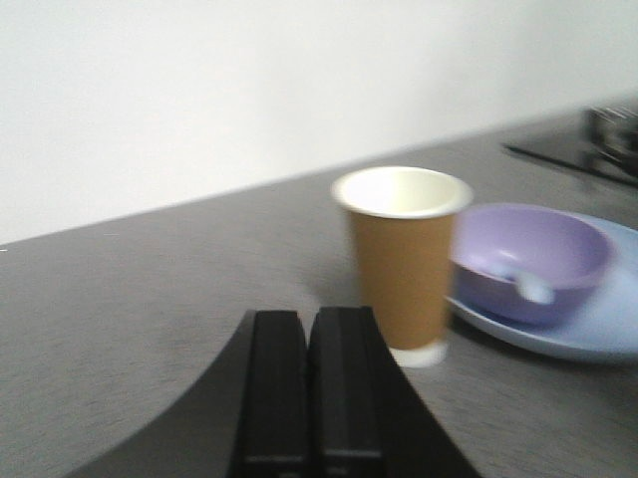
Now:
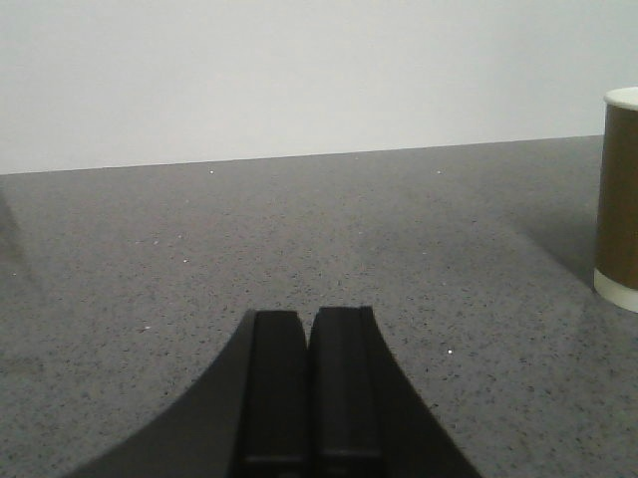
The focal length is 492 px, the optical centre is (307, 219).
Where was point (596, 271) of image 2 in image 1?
hidden
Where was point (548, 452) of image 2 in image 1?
out of view
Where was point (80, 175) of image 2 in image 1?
out of view
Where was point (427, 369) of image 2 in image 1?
out of view
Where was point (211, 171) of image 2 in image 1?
out of view
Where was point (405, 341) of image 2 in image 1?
hidden
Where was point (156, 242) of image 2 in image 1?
out of view
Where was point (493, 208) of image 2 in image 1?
[281, 264]
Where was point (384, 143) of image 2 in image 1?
[177, 198]
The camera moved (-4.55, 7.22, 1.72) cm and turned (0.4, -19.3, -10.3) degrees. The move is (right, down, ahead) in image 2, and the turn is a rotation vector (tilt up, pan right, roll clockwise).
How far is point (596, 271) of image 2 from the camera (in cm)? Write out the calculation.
In image 1: hidden, so can't triangulate
Depth by eye: about 33.7 cm
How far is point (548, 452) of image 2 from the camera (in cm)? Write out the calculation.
In image 1: out of view, so can't triangulate
Depth by eye: about 21.9 cm
